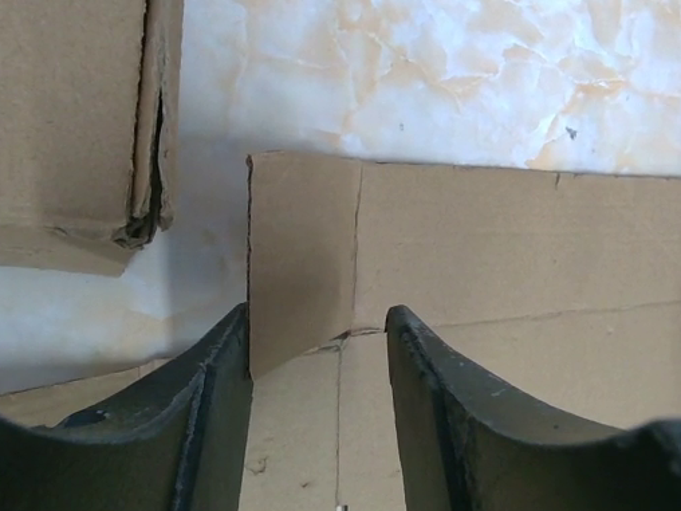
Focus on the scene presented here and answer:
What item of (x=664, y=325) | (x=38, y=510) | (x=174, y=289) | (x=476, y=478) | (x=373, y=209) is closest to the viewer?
(x=38, y=510)

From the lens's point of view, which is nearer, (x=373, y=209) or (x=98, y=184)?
(x=98, y=184)

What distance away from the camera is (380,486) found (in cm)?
19.1

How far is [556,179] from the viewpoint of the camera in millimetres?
217

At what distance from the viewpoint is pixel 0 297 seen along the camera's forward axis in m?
0.132

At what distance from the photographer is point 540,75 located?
8.22 inches

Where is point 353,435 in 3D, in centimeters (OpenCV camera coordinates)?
(0.4, 6.3, 18.4)

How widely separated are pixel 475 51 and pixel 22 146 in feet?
0.531

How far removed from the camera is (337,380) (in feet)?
0.586

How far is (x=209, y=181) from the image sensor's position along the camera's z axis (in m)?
0.154

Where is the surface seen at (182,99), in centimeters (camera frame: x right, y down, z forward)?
(-4.5, -4.5, 14.8)

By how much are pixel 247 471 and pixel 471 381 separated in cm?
10.3

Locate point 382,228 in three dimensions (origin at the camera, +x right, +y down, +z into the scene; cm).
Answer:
(1.4, -0.9, 18.2)

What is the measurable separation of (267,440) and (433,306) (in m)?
0.076

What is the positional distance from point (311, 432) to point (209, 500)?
0.091 m

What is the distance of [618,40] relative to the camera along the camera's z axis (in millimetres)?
227

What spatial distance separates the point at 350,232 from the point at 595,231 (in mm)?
120

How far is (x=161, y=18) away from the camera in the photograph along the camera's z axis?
0.285 feet

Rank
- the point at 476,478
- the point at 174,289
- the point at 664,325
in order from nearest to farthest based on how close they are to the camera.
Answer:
the point at 476,478 < the point at 174,289 < the point at 664,325

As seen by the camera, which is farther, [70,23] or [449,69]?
[449,69]

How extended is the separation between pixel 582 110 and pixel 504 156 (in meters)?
0.047

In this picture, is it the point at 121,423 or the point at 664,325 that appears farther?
the point at 664,325

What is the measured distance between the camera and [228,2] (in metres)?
0.151
